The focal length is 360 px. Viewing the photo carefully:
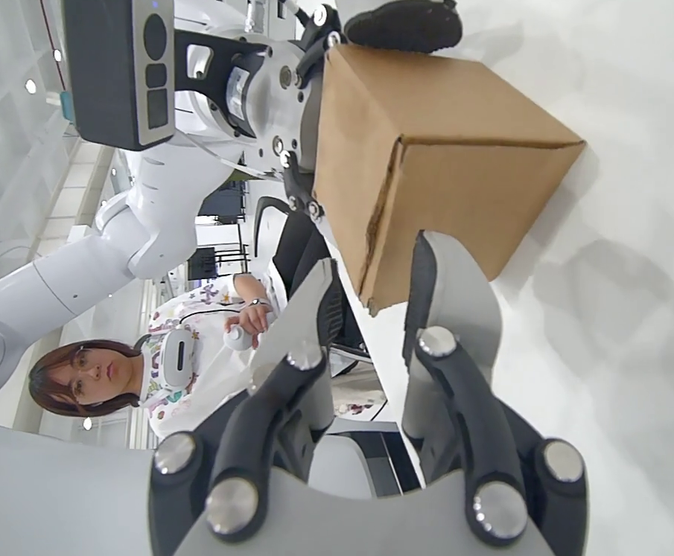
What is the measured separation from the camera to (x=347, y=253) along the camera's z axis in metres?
0.167

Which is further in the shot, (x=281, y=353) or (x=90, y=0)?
(x=90, y=0)

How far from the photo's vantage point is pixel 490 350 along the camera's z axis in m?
0.086

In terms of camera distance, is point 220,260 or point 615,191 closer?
point 615,191

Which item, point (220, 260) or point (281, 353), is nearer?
point (281, 353)

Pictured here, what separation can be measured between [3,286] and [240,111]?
1.489ft

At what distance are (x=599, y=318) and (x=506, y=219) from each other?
5.4cm

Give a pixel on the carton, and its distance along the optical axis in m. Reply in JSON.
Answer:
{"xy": [436, 160], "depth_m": 0.112}

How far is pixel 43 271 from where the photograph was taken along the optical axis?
18.67 inches

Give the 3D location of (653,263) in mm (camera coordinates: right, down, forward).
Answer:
(106, -4, 103)

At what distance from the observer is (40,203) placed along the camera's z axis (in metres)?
4.967

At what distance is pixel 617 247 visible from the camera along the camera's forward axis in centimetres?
11.5

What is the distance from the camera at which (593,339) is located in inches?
5.11

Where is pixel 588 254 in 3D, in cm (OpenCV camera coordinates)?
(9.9, -0.9, 12.7)

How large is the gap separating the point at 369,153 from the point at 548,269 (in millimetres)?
95

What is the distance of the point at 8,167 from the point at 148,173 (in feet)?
19.696

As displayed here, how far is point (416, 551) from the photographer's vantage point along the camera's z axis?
5.5 cm

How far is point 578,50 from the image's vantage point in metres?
0.115
